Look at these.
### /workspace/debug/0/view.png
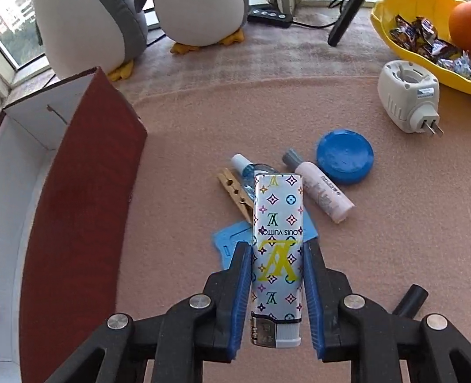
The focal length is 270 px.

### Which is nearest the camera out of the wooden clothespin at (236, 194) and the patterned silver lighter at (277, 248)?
The patterned silver lighter.

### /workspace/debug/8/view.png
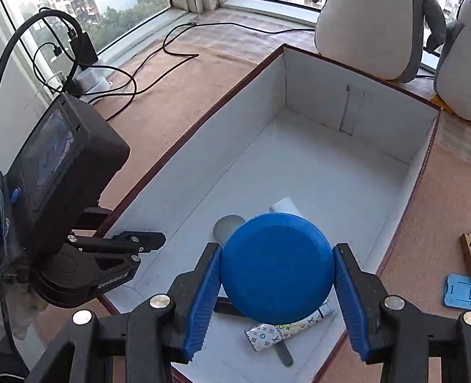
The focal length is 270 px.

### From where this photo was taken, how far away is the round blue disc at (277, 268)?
105 mm.

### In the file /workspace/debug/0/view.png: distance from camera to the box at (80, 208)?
191 mm.

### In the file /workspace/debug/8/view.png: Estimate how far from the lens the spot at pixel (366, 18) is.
290 mm.

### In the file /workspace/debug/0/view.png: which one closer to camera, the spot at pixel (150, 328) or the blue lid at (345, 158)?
The spot at pixel (150, 328).

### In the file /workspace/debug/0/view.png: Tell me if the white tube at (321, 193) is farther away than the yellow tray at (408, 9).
Nope.

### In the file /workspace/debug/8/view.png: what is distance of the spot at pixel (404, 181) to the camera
262 mm.

